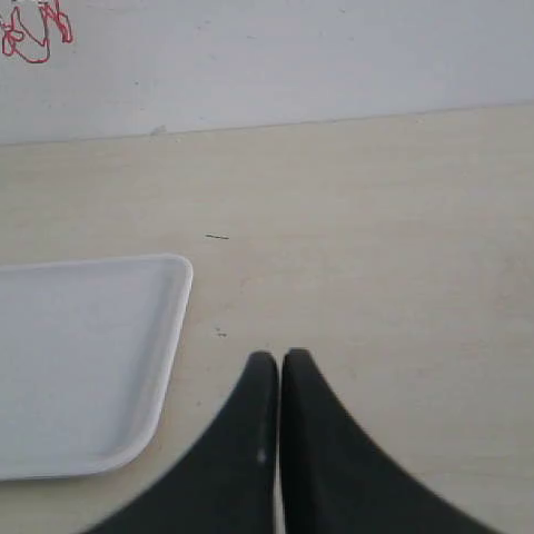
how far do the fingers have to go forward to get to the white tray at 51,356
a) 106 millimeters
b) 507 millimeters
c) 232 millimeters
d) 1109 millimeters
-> c
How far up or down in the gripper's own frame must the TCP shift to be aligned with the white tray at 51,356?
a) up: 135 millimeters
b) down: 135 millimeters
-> b
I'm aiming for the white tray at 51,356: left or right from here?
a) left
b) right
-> a
